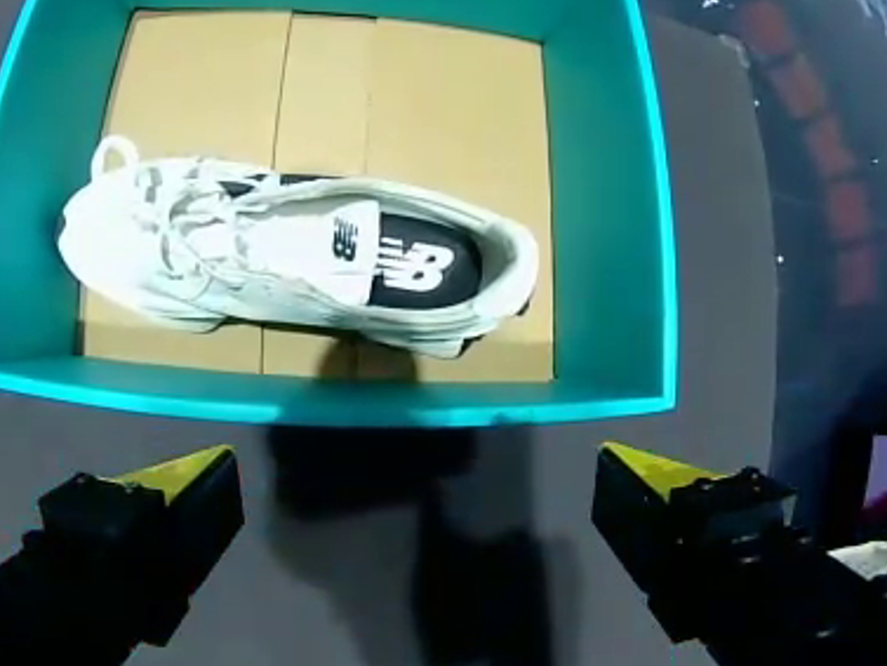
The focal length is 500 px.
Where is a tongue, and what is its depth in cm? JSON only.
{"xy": [325, 245], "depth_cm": 24.5}
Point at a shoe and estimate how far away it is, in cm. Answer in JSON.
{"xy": [189, 241], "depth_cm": 23.9}
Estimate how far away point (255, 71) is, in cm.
34.3
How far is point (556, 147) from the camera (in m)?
0.366
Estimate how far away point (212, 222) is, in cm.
24.4
